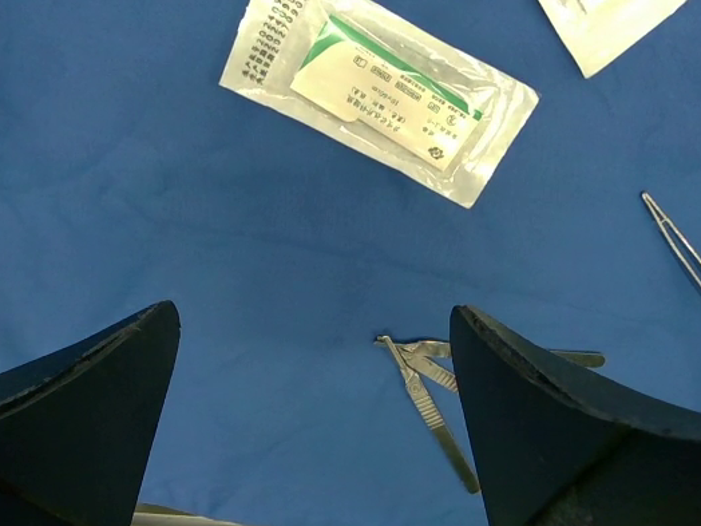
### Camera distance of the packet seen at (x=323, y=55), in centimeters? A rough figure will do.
approximately 23 cm

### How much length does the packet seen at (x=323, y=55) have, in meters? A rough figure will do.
approximately 0.13 m

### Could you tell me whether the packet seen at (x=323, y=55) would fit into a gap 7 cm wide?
yes

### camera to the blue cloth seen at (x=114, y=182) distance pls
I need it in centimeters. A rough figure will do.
approximately 25 cm

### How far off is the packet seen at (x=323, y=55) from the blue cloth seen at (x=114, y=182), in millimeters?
approximately 115 mm

